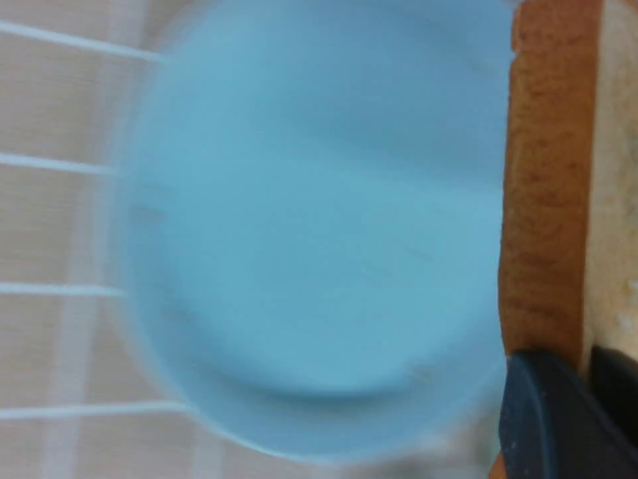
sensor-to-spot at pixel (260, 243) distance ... 8.4 in
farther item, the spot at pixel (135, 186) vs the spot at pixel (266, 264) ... the spot at pixel (266, 264)
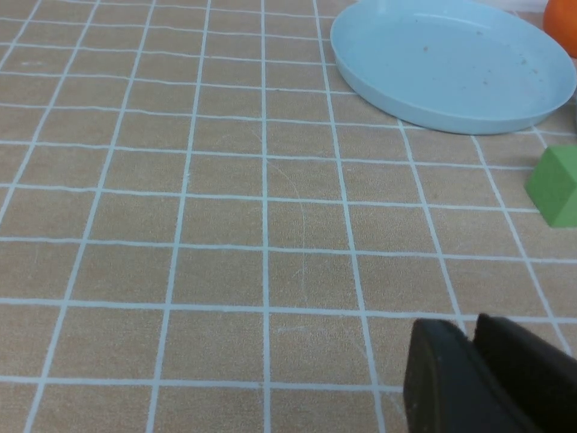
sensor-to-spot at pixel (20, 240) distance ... 10.9 in
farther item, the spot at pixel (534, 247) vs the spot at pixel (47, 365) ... the spot at pixel (534, 247)
